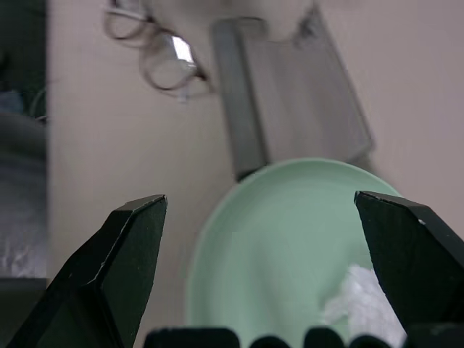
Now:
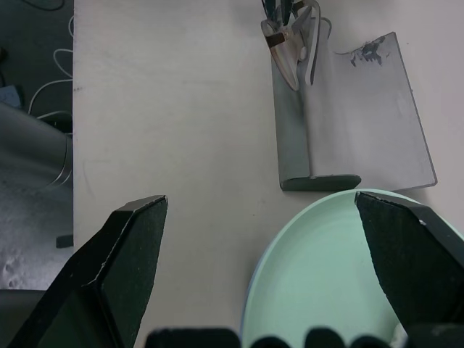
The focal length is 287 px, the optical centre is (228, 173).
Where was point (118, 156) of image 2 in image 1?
[83, 137]
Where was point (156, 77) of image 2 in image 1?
[117, 67]
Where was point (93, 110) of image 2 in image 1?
[61, 98]
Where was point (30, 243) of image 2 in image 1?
[36, 239]
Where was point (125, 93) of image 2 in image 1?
[89, 82]
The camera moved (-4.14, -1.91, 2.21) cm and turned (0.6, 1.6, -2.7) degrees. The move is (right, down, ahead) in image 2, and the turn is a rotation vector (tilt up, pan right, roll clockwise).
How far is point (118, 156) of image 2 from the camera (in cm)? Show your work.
Match in image 1: (83, 137)
Lens distortion: small
Corrected for the turn = (83, 137) rotated by (-0.6, -1.6, 2.7) degrees = (75, 132)
Shift in x = 75 - 118 = -43 px
Pixels from centre = 75 - 228 = -153 px
Depth = (focal length × move right - pixels from centre × move ahead) / shift = (287 × (-4.14) - (-153) × 2.21) / (-43) = (-1188.18 - (-338.13)) / (-43) = -850.05 / (-43) = 19.8 cm
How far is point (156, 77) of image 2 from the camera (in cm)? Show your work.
Match in image 1: (117, 67)
Lens distortion: small
Corrected for the turn = (117, 67) rotated by (-0.6, -1.6, 2.7) degrees = (113, 64)
Shift in x = 113 - 156 = -43 px
Pixels from centre = 113 - 228 = -115 px
Depth = (focal length × move right - pixels from centre × move ahead) / shift = (287 × (-4.14) - (-115) × 2.21) / (-43) = (-1188.18 - (-254.15)) / (-43) = -934.03 / (-43) = 21.7 cm
